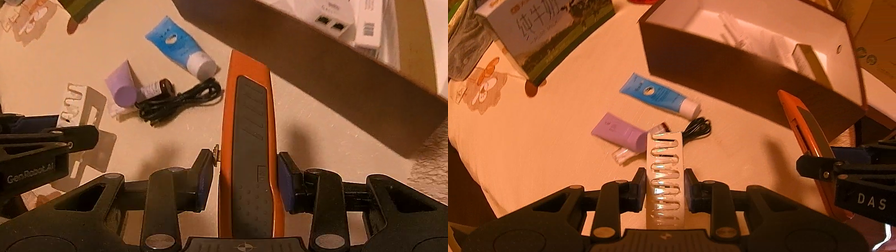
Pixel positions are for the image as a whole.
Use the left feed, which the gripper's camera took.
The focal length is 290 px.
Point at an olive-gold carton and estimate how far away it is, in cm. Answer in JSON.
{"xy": [414, 34], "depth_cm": 23.0}
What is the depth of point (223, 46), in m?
0.359
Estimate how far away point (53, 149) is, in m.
0.128
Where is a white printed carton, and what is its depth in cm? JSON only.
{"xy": [371, 6], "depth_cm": 28.3}
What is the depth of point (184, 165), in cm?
29.4
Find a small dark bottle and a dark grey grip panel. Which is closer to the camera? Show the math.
Small dark bottle: at (155, 88), depth ≈ 32.3 cm
Dark grey grip panel: at (248, 130), depth ≈ 13.8 cm
Depths: 13.8 < 32.3
Closer: dark grey grip panel
